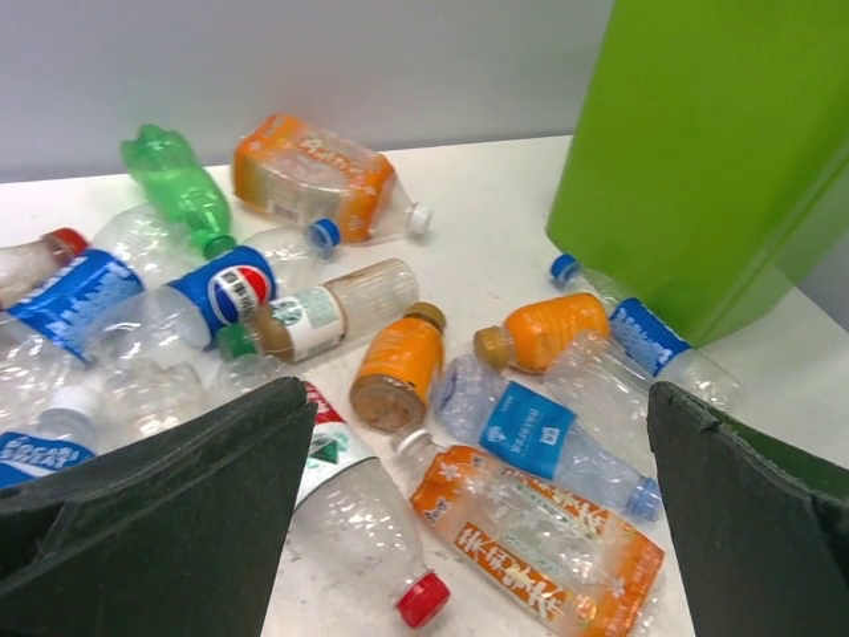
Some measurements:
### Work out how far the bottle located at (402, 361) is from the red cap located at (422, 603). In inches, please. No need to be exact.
7 in

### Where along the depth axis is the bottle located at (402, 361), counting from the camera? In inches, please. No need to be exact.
17 in

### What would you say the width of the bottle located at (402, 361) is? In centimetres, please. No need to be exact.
5 cm

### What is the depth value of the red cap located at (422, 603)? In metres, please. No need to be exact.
0.34 m

